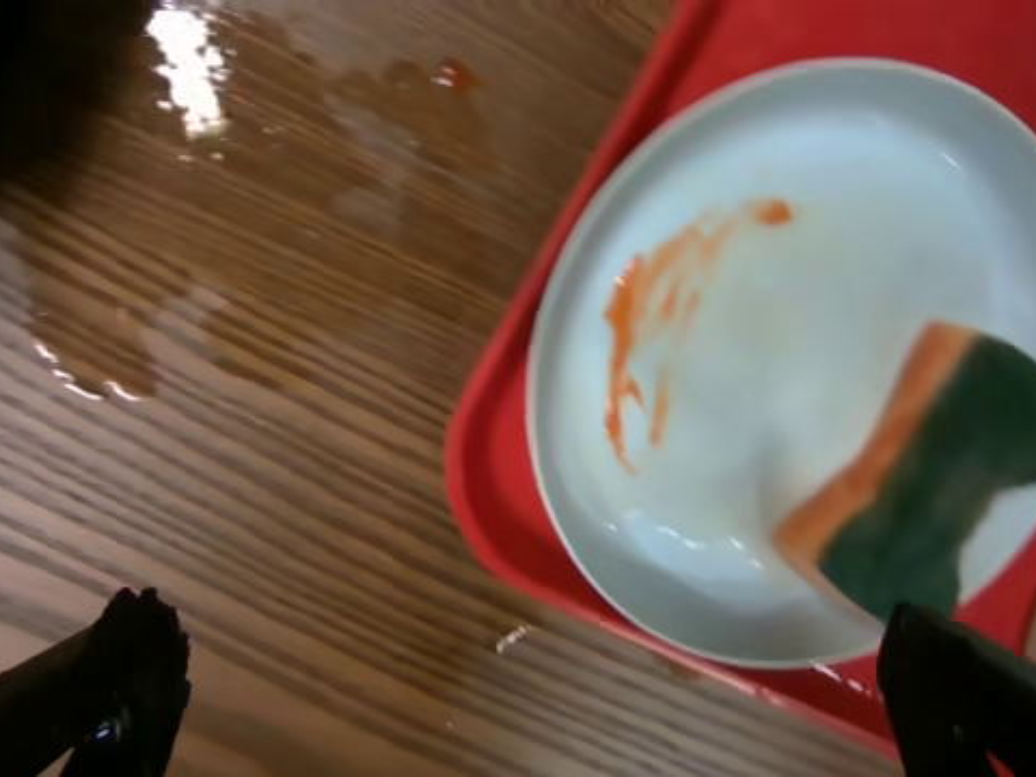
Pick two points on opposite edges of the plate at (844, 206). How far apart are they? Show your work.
Actual size: about 18.3 cm
Opposite edges: (590, 578), (1012, 115)
Size in the image = sqrt((1012 - 590)^2 + (578 - 115)^2) = 626 px
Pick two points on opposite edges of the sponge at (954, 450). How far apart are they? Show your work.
Actual size: about 9.0 cm
Opposite edges: (835, 594), (1030, 360)
Size in the image = sqrt((1030 - 835)^2 + (594 - 360)^2) = 305 px
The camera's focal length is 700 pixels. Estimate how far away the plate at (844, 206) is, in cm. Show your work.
Depth = focal length * actual size / size in the image = 700 * 18.3 / 626 = 20.5 cm
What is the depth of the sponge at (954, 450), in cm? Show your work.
Depth = focal length * actual size / size in the image = 700 * 9.0 / 305 = 20.7 cm
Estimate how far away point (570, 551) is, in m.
0.207
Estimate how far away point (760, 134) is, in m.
0.207
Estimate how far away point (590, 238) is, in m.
0.200
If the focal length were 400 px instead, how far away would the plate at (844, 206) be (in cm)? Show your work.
Depth = focal length * actual size / size in the image = 400 * 18.3 / 626 = 11.7 cm
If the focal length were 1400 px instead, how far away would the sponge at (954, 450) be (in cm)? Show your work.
Depth = focal length * actual size / size in the image = 1400 * 9.0 / 305 = 41.3 cm
